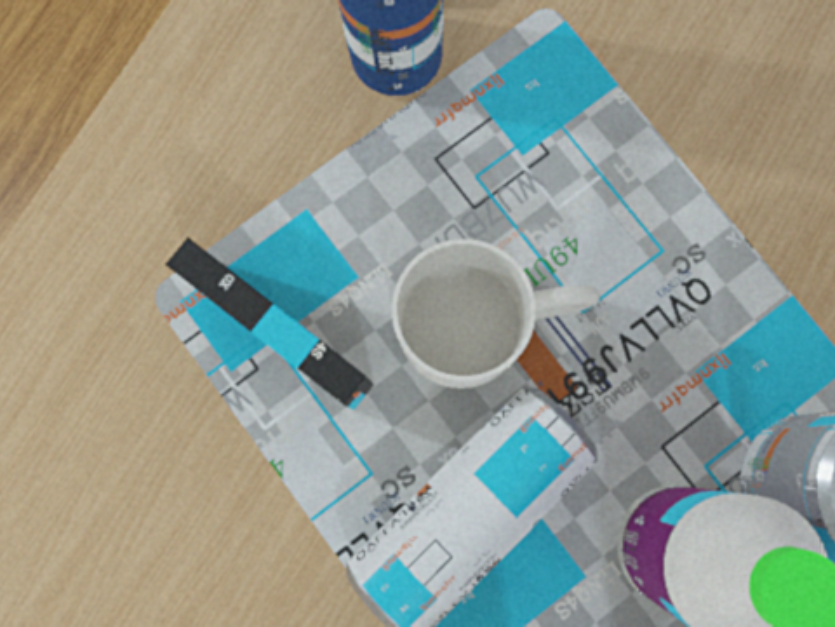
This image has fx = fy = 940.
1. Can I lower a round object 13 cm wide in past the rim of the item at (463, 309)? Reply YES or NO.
NO
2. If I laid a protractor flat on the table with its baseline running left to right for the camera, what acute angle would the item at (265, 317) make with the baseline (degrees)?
38
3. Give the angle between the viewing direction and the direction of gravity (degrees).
9
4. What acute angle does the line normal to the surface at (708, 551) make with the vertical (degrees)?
62
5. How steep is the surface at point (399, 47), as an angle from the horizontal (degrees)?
90
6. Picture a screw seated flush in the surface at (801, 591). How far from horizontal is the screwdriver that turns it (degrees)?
90
